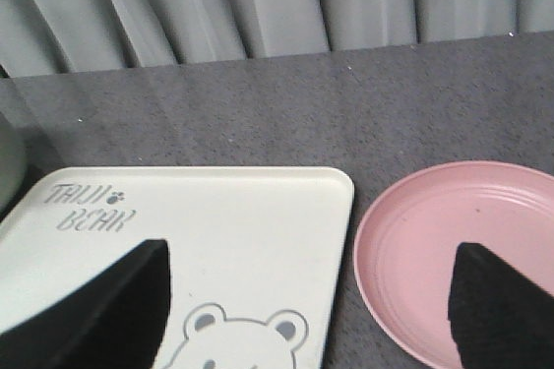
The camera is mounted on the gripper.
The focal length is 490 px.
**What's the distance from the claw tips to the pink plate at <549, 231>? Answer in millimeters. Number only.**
340

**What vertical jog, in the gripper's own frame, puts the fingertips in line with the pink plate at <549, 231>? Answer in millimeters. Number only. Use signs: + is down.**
130

